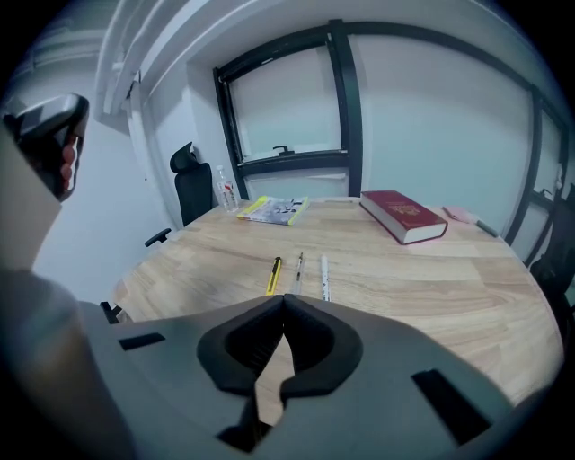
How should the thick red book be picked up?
Grip it firmly across its spine or closed edges so that it doesn't fall open.
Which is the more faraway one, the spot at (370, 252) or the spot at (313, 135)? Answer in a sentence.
That would be the spot at (313, 135).
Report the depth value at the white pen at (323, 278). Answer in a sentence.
It's roughly 250 mm from the lens.
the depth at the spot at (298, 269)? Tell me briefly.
Around 284 mm.
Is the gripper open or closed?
Partly open, with the tips close together
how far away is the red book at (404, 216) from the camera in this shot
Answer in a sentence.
The red book at (404, 216) sits about 300 mm away.
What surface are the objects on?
They are on a light wooden tabletop.
